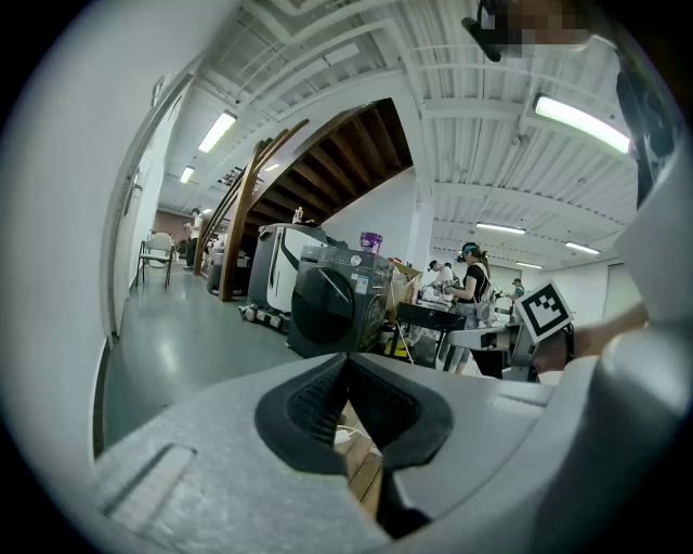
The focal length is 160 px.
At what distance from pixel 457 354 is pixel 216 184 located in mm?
6176

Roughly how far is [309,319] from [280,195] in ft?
6.08

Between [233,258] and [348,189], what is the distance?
6.298 ft

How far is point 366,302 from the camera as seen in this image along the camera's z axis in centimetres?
93.7

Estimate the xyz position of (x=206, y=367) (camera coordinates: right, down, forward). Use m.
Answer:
(-0.845, 0.542, 0.735)

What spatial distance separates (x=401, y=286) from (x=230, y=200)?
286.3 centimetres

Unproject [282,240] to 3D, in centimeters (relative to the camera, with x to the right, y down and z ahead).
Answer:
(-60.6, -35.1, 146.7)

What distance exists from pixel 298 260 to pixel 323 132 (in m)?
1.39

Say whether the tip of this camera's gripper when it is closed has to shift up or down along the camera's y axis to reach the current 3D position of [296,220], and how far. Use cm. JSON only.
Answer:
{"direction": "up", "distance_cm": 68.5}

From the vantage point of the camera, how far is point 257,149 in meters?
1.80

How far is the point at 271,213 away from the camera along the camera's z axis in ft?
7.30

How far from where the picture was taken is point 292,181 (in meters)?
1.91

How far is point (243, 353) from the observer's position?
3.318 ft

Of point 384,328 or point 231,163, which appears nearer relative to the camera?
point 384,328

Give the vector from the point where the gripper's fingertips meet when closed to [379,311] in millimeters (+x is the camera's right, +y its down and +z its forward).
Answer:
(246, 201, 1110)

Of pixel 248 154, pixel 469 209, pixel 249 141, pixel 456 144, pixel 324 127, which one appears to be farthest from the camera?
pixel 469 209

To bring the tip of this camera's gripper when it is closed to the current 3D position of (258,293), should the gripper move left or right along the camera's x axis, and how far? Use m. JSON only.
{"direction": "left", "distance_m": 0.892}

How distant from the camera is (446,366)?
1.03m

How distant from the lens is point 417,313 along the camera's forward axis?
1.14m

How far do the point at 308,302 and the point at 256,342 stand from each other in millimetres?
626

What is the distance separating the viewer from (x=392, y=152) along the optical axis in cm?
184.3

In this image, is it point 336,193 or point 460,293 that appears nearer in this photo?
point 460,293

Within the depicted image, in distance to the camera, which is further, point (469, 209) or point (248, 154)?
point (469, 209)

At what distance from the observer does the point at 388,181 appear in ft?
7.69

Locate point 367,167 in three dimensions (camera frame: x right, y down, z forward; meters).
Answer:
(0.311, -1.610, 2.099)

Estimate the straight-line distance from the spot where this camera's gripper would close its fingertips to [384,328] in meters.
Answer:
1.67

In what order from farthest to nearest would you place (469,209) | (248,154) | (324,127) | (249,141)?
(469,209), (248,154), (249,141), (324,127)
